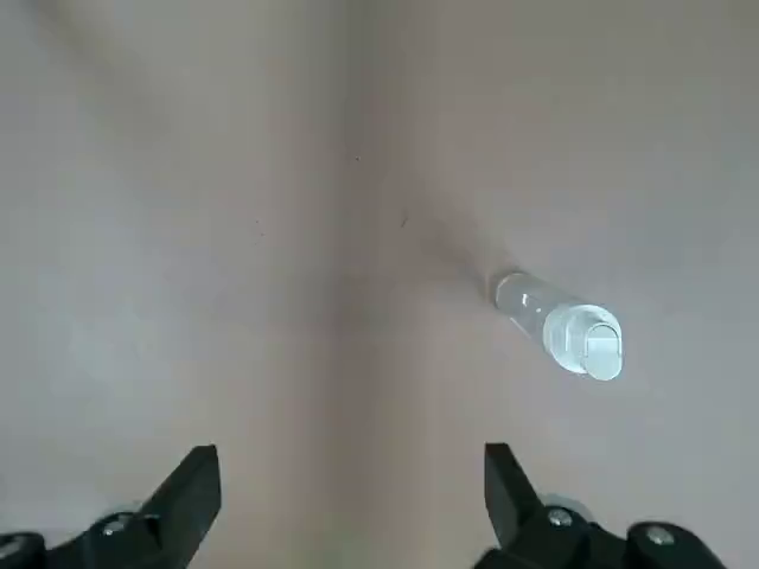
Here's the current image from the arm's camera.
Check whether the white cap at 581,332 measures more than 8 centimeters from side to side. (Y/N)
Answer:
N
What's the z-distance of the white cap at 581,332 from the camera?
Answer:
36.7 centimeters
